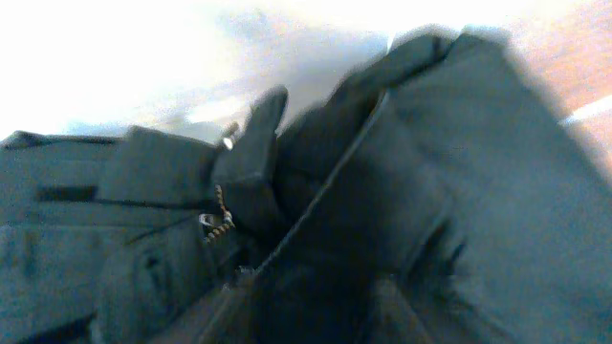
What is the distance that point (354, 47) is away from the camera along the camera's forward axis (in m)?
0.21

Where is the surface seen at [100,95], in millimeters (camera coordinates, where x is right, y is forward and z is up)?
(-136, 202, 51)

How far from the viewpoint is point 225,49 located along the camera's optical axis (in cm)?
21.3

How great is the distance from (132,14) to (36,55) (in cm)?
6.9

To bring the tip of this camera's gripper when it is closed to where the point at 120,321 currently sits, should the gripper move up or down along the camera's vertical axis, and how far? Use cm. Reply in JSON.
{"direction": "down", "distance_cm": 1.9}

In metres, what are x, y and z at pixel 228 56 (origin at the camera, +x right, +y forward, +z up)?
(-0.054, 0.211, 0.079)

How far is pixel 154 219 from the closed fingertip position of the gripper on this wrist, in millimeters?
80

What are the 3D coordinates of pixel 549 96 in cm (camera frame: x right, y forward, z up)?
(16.1, 20.6, 5.2)

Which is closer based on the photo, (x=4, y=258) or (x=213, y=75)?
(x=4, y=258)

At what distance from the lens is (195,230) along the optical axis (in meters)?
0.12

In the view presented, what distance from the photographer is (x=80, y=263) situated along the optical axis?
128mm

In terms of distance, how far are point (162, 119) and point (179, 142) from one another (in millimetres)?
52

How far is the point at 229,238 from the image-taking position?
12.4cm

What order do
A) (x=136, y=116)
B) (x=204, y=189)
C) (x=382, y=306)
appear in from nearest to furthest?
(x=382, y=306)
(x=204, y=189)
(x=136, y=116)

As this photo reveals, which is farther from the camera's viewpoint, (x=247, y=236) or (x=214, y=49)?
(x=214, y=49)

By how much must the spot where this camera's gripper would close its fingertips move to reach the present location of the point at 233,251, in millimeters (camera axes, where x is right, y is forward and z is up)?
(-28, 26, 3)

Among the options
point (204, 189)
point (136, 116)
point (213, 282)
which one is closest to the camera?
point (213, 282)

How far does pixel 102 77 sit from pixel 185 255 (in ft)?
0.52

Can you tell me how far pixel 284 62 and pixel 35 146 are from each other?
0.15 meters

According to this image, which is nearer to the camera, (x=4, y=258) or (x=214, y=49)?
(x=4, y=258)

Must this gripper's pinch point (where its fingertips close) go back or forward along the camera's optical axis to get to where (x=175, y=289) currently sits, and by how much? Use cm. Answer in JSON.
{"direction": "forward", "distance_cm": 1.8}

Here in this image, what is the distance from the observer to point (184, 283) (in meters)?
0.11

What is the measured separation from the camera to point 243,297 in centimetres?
8.2

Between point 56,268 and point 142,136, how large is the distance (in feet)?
0.22

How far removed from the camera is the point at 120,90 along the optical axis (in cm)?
20.3

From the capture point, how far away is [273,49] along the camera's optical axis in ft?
0.70
